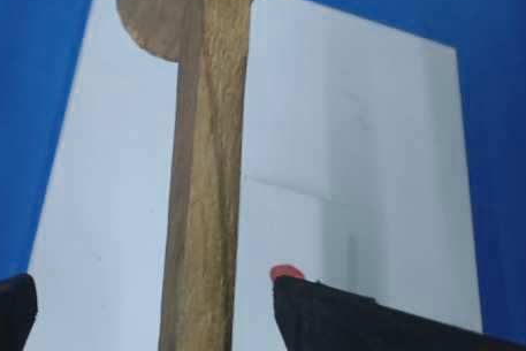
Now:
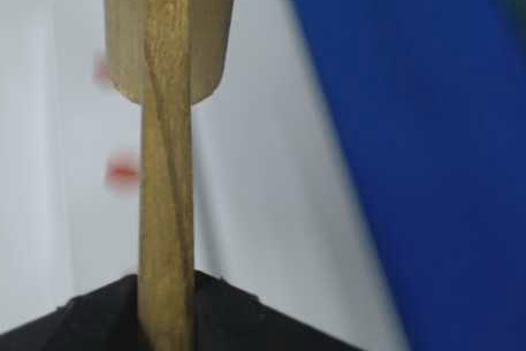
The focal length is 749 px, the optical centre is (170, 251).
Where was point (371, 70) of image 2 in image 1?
out of view
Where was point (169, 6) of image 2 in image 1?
moved
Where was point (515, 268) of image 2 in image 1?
out of view
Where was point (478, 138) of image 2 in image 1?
out of view
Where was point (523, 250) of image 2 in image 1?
out of view
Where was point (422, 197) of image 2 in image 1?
out of view
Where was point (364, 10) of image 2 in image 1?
out of view
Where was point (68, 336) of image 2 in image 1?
on the gripper
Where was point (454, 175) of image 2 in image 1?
out of view
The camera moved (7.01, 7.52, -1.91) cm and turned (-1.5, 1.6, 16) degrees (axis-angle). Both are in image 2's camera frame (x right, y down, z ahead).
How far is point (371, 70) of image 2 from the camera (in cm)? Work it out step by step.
Match in image 1: out of view, so can't triangulate
Estimated depth ≈ 37.8 cm
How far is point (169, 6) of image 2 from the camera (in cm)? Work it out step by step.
Match in image 1: it moved, so can't triangulate
Estimated depth ≈ 13.9 cm
